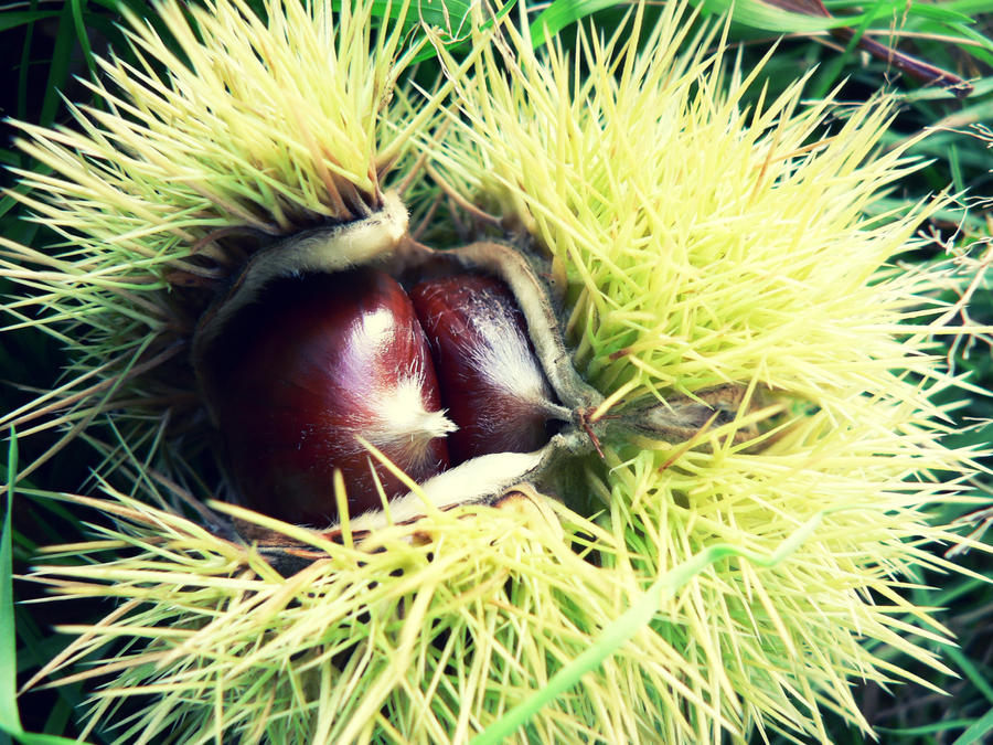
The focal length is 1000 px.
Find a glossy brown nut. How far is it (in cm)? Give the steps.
Location: (327, 395)
Opposite edges: (298, 521), (355, 272)
Size in the image = sqrt((355 - 298)^2 + (521 - 272)^2) = 255 px
Physical size: about 2.5 cm
Depth = focal length * physical size / size in the image = 1000 * 2.5 / 255 = 9.8 cm
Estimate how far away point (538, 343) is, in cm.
10.0
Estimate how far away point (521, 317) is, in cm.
10.2
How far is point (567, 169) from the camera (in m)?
0.093
